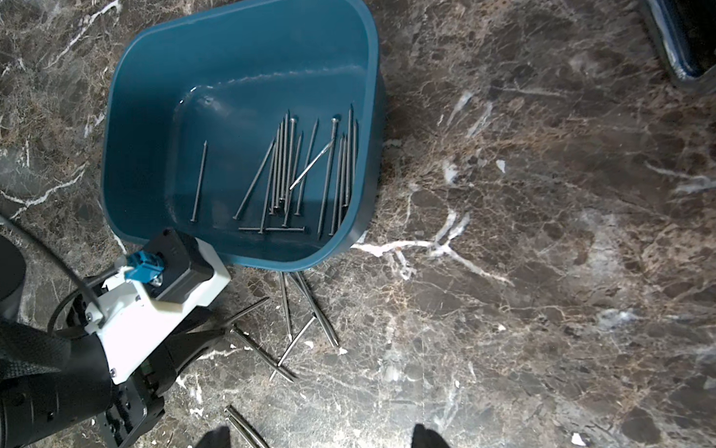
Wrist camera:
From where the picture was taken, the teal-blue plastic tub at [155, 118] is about 12 inches away.
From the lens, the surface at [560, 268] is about 8 inches away.
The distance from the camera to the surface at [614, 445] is 8 inches.
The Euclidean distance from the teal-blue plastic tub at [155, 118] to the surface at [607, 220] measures 14 inches.
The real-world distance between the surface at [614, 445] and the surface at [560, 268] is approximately 4 inches.
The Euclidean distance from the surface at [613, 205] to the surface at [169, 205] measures 14 inches.
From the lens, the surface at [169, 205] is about 12 inches away.
